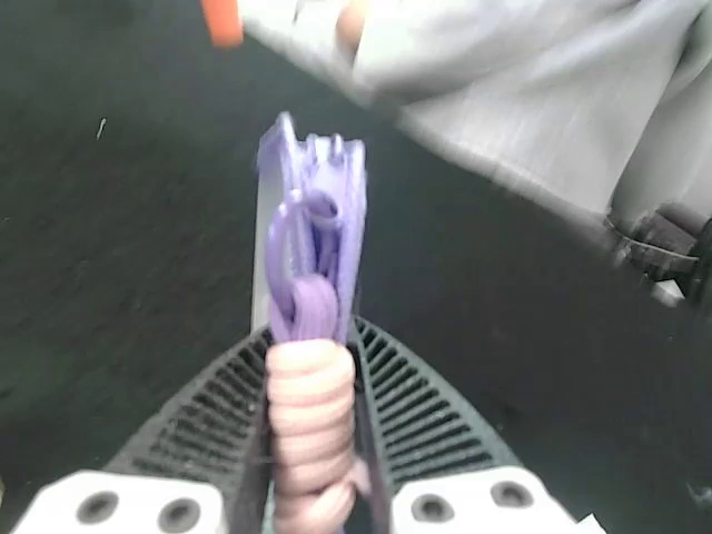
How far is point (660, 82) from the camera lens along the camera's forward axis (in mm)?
551

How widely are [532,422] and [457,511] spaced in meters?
0.364

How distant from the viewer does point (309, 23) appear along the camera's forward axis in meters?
0.797

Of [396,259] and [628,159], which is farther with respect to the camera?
[628,159]

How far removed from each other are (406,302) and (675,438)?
0.249 meters

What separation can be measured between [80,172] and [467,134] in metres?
0.447

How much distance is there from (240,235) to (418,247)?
16.8 cm

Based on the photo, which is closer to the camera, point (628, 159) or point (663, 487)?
point (663, 487)

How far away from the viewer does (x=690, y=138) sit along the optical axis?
61.6cm

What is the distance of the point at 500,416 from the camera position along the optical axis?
397 mm

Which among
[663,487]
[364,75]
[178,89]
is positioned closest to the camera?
[663,487]

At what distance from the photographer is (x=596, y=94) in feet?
1.862

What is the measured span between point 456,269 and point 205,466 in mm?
413

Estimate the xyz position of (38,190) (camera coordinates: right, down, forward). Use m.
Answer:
(-0.264, -0.060, 0.430)

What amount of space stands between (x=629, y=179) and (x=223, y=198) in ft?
1.726

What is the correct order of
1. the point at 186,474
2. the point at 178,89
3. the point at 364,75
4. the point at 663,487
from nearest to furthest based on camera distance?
1. the point at 186,474
2. the point at 663,487
3. the point at 178,89
4. the point at 364,75

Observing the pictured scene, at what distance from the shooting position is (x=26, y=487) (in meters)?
0.301

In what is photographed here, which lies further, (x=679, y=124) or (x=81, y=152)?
(x=679, y=124)

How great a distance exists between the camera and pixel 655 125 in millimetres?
607

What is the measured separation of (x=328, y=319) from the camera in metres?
0.115

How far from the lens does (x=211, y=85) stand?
563 millimetres

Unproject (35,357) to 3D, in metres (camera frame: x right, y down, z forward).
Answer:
(-0.215, 0.066, 0.347)

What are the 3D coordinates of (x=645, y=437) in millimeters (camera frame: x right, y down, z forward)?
(242, 145, 414)
